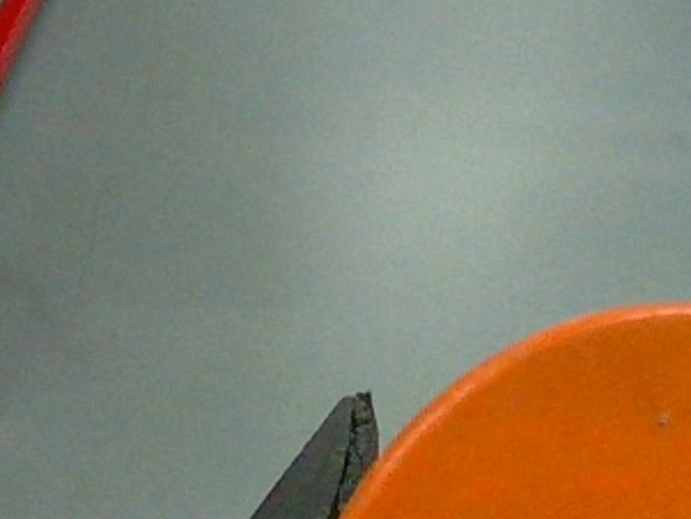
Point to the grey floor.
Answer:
(506, 31)

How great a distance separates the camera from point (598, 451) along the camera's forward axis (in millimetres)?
71

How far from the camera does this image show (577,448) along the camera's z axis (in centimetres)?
7.1

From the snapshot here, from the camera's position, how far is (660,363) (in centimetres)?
6.9

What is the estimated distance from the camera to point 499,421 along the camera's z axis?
0.239 ft

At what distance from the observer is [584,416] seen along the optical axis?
0.071 metres

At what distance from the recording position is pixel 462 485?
0.073 metres

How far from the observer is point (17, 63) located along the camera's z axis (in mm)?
1708

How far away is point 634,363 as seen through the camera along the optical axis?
0.070 m
